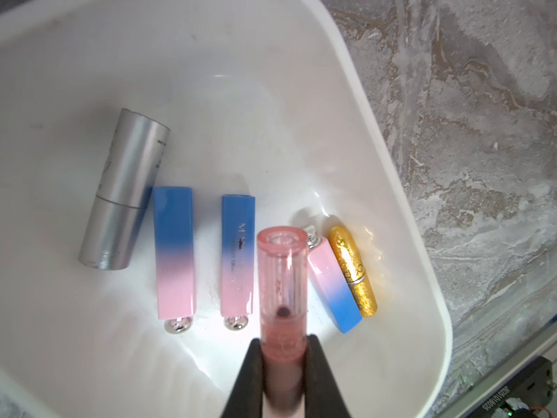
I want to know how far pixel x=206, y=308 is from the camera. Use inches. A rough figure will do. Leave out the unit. 6
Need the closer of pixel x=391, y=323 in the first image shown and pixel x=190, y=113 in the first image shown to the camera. pixel x=190, y=113 in the first image shown
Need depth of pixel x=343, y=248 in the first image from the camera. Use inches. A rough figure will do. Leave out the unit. 6
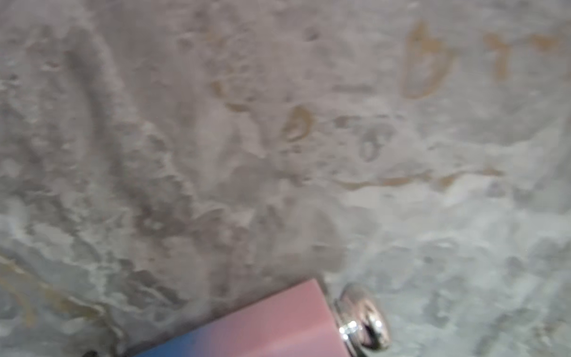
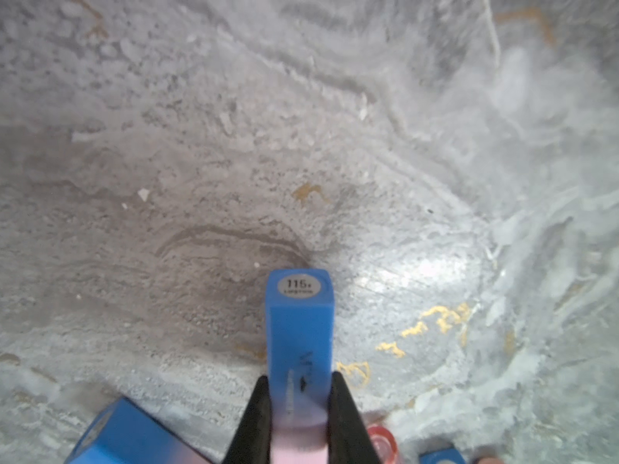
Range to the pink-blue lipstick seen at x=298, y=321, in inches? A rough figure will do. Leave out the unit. 3
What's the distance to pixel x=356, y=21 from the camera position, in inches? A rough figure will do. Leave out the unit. 3
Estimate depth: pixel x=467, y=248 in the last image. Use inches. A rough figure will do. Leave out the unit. 4
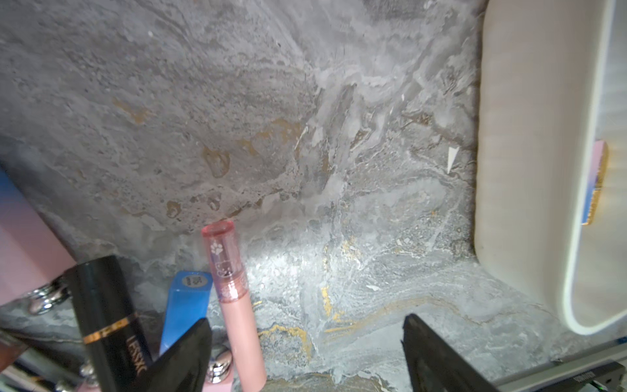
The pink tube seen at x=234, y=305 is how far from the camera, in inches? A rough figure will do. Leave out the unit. 5
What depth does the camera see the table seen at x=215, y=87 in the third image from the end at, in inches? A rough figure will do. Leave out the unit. 3
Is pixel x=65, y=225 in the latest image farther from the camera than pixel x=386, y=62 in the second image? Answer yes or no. yes
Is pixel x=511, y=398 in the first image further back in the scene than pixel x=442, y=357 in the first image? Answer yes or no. yes
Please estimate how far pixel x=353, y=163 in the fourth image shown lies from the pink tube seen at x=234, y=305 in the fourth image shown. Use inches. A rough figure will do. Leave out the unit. 4
